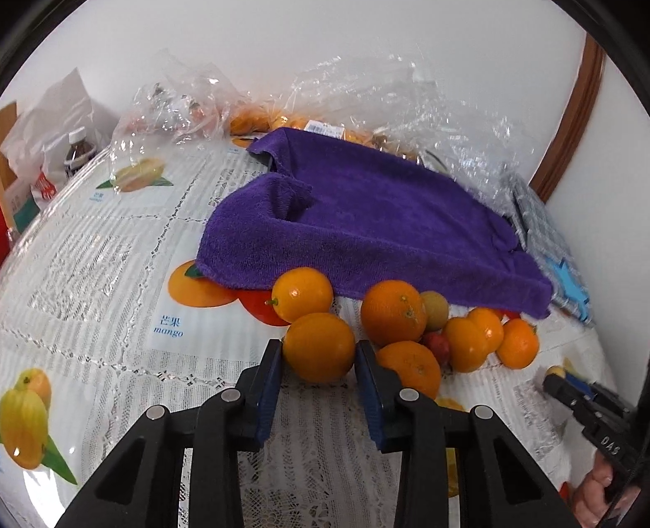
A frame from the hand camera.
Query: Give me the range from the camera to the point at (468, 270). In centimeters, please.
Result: The depth is 17.5cm.
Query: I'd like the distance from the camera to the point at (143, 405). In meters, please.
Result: Around 0.082m.
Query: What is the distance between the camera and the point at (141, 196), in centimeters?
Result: Looks like 18.1cm.
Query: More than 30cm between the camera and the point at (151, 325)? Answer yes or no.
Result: No.
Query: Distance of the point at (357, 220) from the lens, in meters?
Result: 0.230m or so.
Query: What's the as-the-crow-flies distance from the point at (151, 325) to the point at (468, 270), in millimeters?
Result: Best guess: 216mm.
